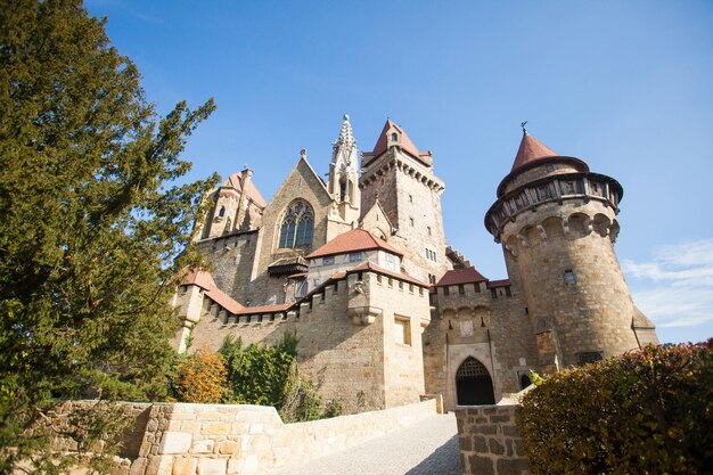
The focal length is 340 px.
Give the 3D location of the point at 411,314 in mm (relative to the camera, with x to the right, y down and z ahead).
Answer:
(2640, 3701, 16344)

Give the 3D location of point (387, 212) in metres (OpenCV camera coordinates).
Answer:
(2.64, -2.11, 28.78)

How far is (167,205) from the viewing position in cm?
687

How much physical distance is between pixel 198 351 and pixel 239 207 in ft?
57.3

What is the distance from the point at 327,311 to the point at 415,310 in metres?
4.26

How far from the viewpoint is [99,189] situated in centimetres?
579

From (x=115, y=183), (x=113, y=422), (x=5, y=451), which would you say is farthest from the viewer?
(x=115, y=183)

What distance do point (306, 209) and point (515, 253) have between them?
14.8m

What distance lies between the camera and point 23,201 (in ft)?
16.8

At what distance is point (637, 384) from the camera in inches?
123

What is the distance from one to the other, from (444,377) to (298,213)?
15342 mm

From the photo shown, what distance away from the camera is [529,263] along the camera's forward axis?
17.5 meters

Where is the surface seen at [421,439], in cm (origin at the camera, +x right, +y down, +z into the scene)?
(165, 508, 862)

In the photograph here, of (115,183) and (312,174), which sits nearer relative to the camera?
(115,183)

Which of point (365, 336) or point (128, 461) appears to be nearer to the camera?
point (128, 461)

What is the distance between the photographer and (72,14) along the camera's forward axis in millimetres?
8156

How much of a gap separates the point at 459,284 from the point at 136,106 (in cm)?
1625

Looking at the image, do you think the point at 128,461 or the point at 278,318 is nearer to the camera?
the point at 128,461

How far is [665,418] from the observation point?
2.93m

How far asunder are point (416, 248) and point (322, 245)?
8.07 meters

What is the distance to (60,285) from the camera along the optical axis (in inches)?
213

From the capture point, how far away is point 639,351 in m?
3.40

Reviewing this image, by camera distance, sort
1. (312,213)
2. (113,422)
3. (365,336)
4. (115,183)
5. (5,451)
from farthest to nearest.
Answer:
(312,213) > (365,336) > (115,183) > (113,422) > (5,451)
